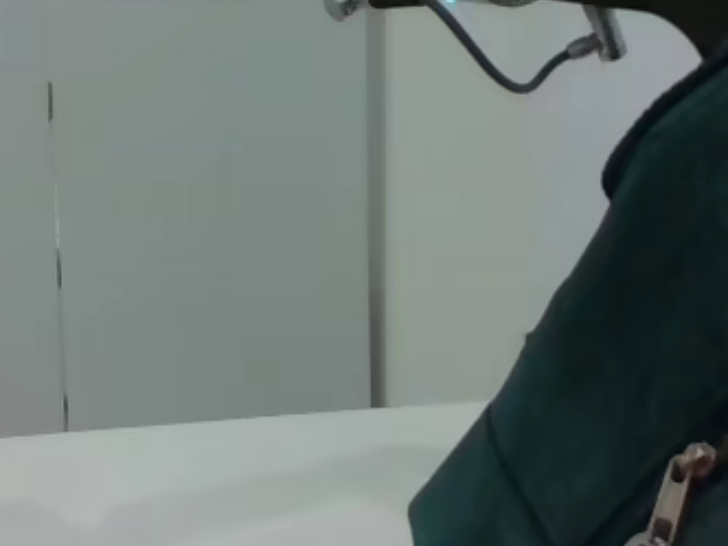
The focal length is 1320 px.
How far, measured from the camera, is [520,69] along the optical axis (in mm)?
1152

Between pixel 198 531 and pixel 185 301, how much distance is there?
34.21 inches

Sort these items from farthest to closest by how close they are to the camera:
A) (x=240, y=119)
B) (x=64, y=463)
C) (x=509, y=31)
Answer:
(x=240, y=119), (x=509, y=31), (x=64, y=463)

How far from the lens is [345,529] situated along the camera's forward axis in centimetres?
67.0

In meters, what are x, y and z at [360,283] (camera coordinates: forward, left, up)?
(1.546, 0.004, -0.013)

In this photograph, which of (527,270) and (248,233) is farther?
(248,233)

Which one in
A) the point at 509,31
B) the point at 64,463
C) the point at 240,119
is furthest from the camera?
the point at 240,119

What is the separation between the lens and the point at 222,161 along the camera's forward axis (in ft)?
4.864

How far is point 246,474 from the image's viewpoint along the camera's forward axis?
74.1 cm

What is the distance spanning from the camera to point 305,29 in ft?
4.821

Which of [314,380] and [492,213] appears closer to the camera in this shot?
[492,213]

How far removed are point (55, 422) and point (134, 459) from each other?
774 millimetres

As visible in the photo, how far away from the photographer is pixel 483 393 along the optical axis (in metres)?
1.275

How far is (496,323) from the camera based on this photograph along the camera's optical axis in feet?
4.053

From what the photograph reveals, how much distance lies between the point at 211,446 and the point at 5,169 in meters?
0.741

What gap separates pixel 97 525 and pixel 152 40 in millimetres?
882

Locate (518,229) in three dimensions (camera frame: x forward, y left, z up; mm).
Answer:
(1174, -135, 38)

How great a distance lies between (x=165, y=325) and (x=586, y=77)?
0.648 metres

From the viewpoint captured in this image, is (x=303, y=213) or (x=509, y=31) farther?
(x=303, y=213)

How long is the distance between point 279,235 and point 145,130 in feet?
0.638

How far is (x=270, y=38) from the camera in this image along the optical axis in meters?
1.465

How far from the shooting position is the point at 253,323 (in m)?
1.532

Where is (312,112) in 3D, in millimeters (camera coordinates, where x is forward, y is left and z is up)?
(1489, 58, 180)
